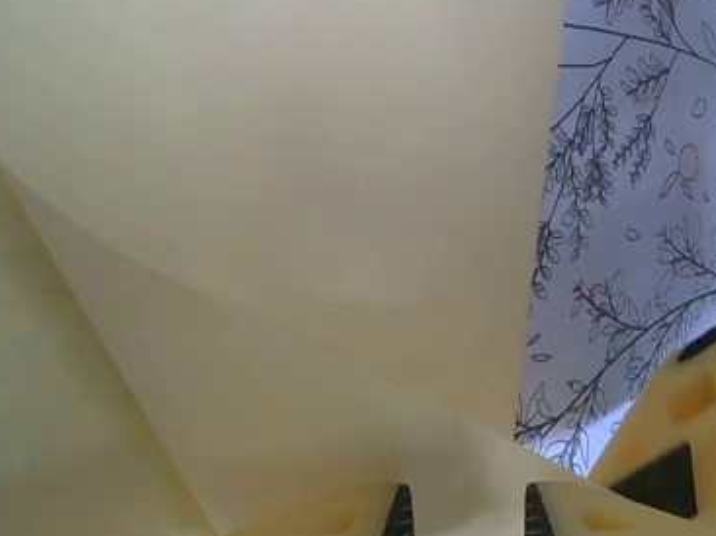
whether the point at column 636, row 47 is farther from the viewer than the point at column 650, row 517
yes
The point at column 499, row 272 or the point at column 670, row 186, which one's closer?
That's the point at column 499, row 272.
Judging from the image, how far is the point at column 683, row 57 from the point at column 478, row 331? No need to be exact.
Roughly 9 cm.
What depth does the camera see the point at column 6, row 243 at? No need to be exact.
Roughly 9 cm.
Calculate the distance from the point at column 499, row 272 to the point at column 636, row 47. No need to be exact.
Looks like 6 cm.
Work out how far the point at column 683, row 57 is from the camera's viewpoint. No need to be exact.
The point at column 683, row 57 sits about 17 cm away.
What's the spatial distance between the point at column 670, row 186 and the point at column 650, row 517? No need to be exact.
Roughly 11 cm in a straight line.
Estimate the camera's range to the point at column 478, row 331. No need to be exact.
Maybe 13 cm.
